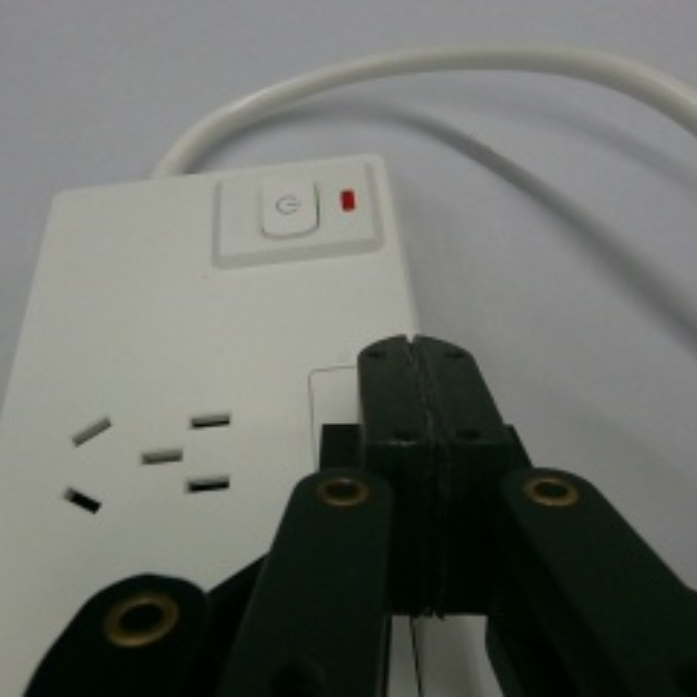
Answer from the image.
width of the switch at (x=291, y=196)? 13 millimeters
